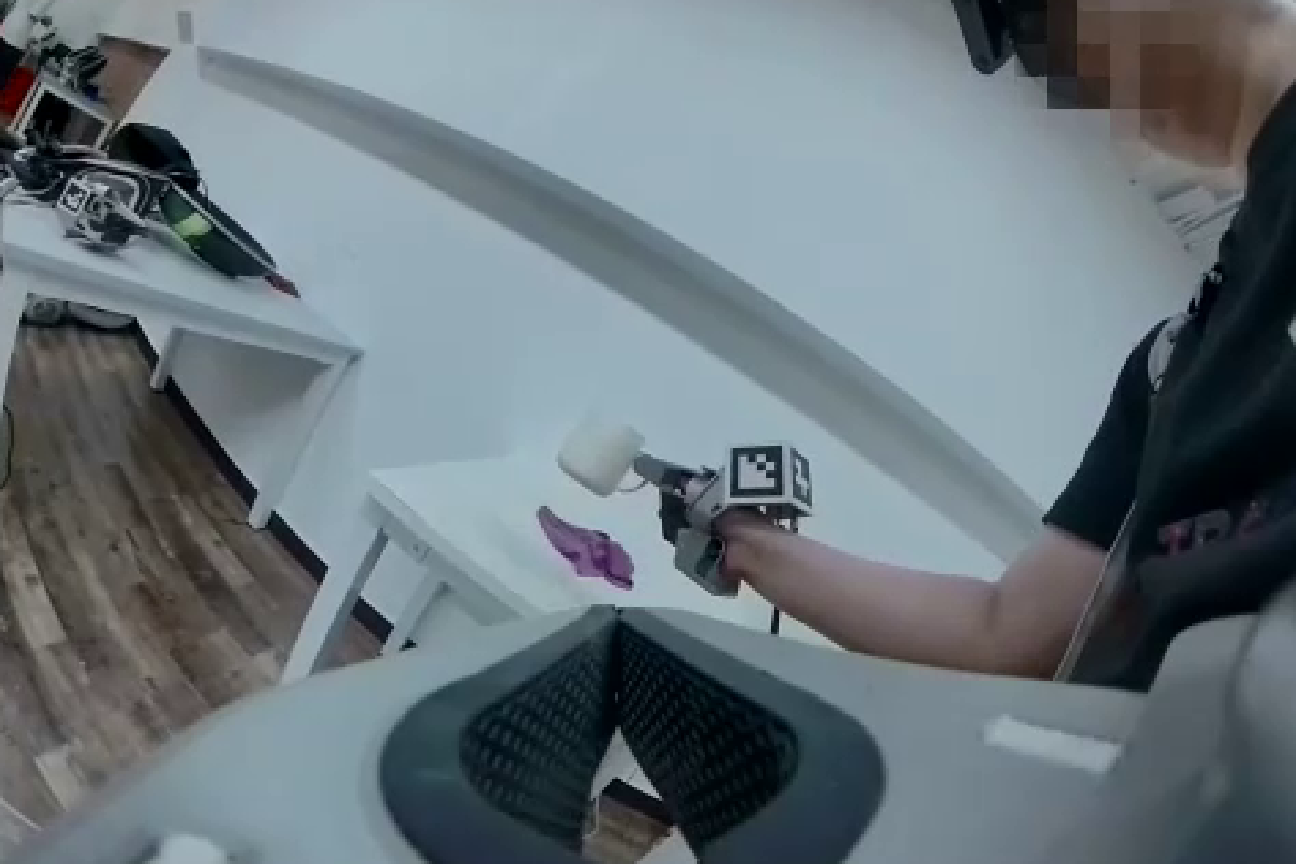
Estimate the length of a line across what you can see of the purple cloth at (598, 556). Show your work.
Actual size ≈ 18.3 cm
Edges: (548, 534), (633, 572)
Size in the image = sqrt((633 - 548)^2 + (572 - 534)^2) = 93 px
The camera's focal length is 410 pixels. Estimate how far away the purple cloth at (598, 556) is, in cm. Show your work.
Distance = focal length * actual size / size in the image = 410 * 18.3 / 93 = 80.7 cm
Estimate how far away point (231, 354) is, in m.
1.24
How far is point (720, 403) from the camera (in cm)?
109.0
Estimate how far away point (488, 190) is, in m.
1.20
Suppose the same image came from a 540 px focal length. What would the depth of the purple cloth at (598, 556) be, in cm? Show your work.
Distance = focal length * actual size / size in the image = 540 * 18.3 / 93 = 106.3 cm
